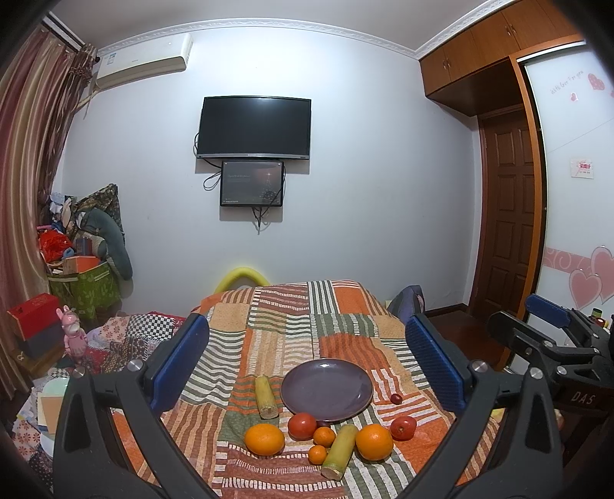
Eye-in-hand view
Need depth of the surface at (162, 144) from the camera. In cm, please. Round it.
128 cm.
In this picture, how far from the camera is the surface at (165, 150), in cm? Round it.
129 cm.
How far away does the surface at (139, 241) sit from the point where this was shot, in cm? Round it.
134 cm.
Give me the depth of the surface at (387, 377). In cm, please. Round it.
47 cm.
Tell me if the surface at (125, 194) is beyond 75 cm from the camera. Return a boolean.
True
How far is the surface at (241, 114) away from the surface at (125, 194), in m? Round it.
0.99 m.
